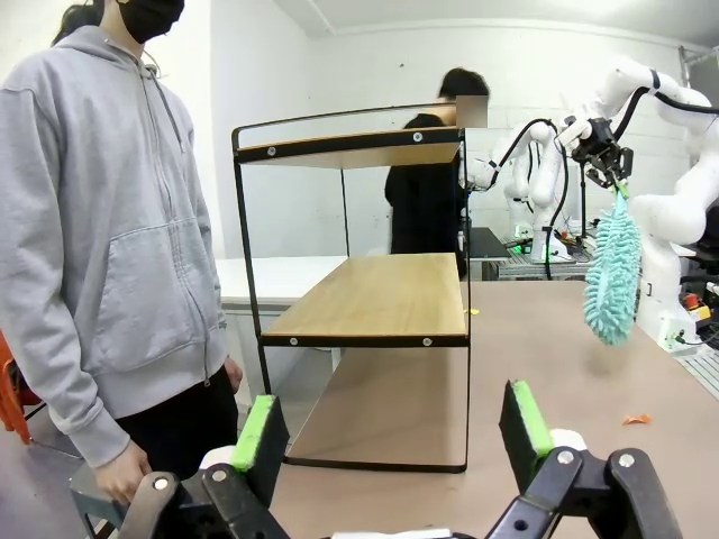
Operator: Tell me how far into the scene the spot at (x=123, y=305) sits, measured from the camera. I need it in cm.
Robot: 51.2 centimetres
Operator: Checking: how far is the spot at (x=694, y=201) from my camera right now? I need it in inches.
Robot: 28.2 inches
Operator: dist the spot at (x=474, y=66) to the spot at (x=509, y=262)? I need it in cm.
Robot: 228.3 centimetres
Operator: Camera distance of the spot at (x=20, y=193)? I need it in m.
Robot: 0.355 metres
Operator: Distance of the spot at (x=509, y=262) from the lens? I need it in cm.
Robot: 204.8 centimetres
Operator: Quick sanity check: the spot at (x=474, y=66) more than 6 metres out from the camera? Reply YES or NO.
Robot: NO
